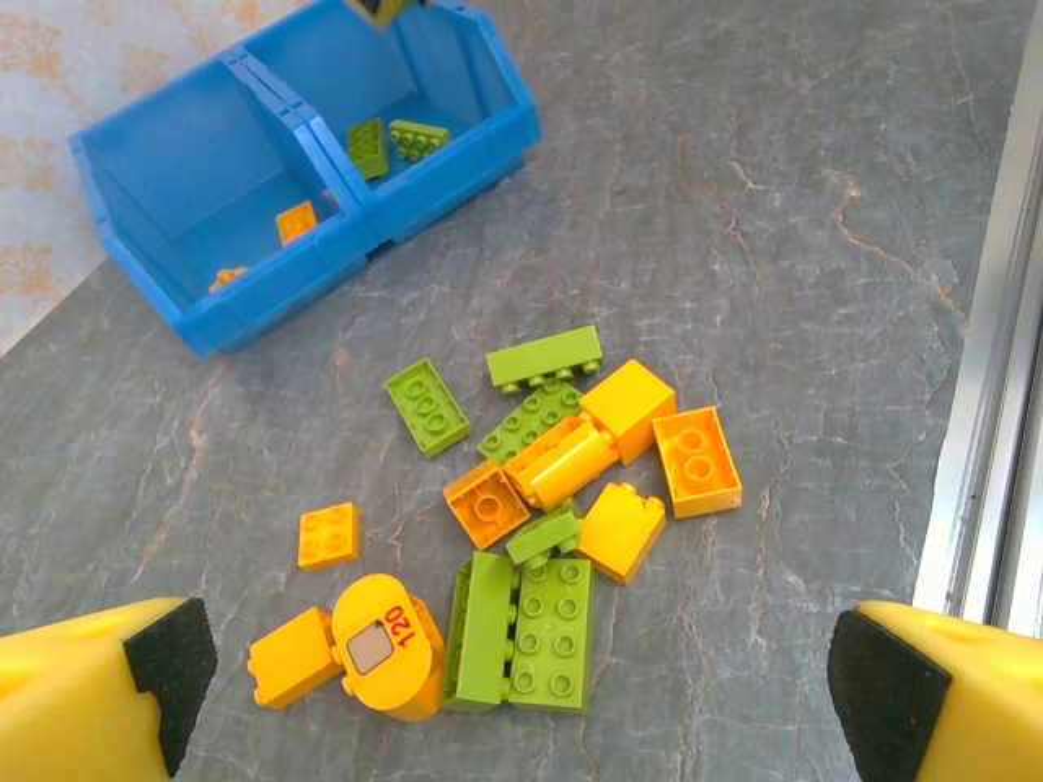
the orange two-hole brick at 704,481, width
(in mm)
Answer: About 31 millimetres
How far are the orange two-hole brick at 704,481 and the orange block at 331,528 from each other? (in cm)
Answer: About 20.1 centimetres
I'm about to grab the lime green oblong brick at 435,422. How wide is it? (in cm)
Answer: About 3.1 centimetres
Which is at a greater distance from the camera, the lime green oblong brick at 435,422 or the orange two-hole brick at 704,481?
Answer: The lime green oblong brick
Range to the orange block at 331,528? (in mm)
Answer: About 355 millimetres
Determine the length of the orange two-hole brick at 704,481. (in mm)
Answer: About 51 millimetres
